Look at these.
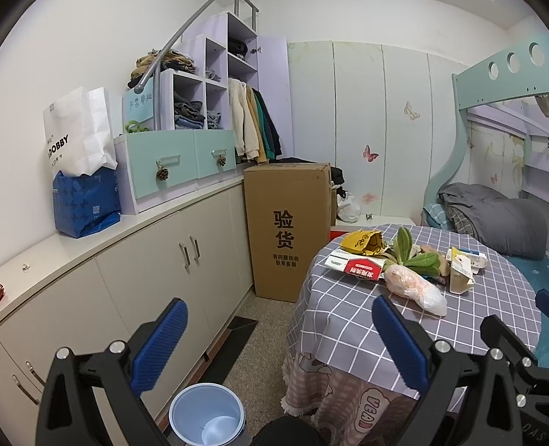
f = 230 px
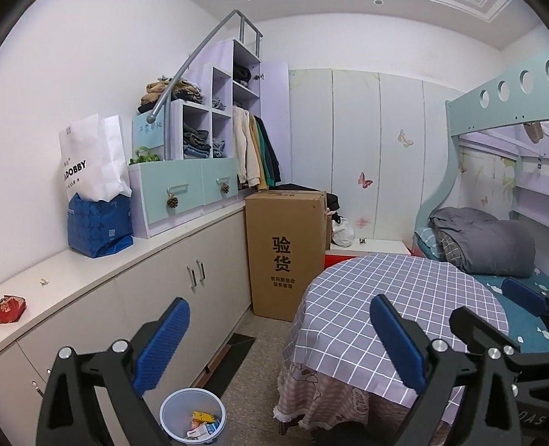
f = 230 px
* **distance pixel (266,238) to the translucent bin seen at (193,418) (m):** 1.03
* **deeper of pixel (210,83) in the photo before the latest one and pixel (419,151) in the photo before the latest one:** pixel (419,151) in the photo before the latest one
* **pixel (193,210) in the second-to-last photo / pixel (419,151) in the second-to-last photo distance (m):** 1.64
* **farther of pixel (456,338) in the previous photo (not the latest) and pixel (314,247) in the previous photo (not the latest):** pixel (314,247) in the previous photo (not the latest)
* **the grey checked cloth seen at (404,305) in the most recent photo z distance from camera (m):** 0.44
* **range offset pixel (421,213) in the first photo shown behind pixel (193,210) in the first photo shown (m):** 0.73
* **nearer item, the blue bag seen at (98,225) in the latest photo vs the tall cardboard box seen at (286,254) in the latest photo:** blue bag
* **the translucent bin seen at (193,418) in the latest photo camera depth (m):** 0.61
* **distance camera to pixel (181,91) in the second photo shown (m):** 0.88
